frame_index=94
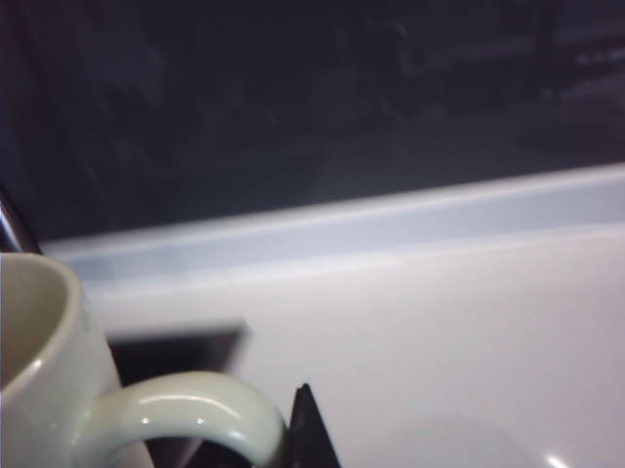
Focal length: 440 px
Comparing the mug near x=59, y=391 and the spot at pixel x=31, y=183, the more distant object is the spot at pixel x=31, y=183.
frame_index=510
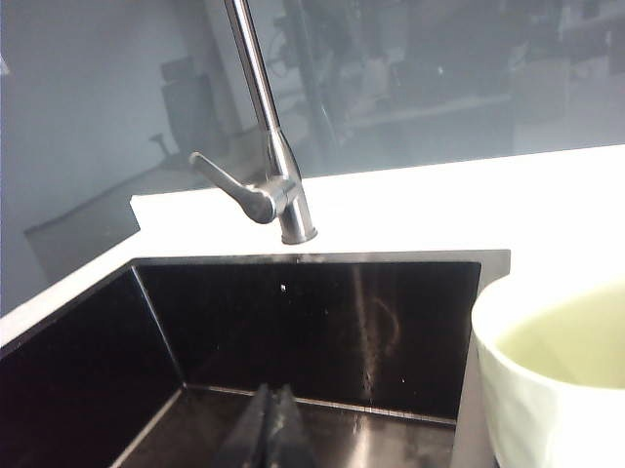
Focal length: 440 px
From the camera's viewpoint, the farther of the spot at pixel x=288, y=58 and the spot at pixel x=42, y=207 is the spot at pixel x=42, y=207.
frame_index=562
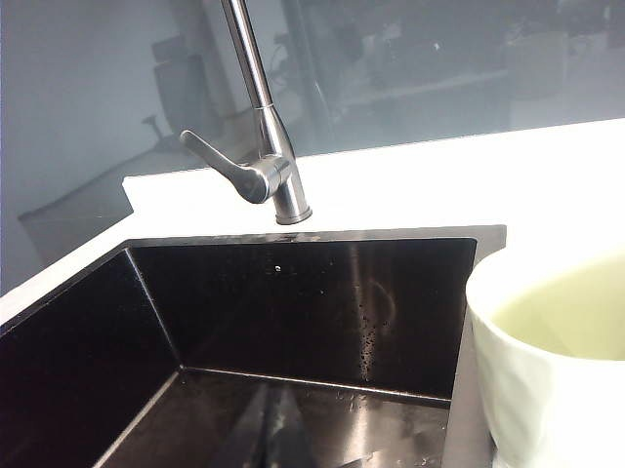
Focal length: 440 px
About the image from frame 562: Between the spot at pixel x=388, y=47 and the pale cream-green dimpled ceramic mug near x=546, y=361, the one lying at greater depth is the spot at pixel x=388, y=47.
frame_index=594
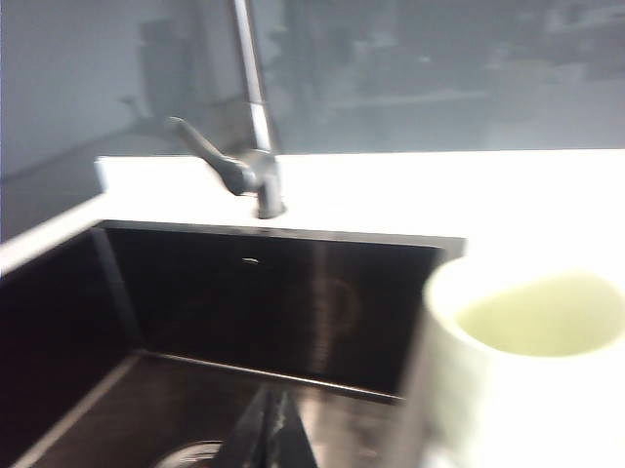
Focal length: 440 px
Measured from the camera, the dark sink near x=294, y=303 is 512 mm away.
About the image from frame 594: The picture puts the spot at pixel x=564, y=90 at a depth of 471 mm.
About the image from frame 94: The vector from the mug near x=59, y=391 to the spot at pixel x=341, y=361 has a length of 272 mm.
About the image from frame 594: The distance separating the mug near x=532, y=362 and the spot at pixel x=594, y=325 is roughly 63 mm.
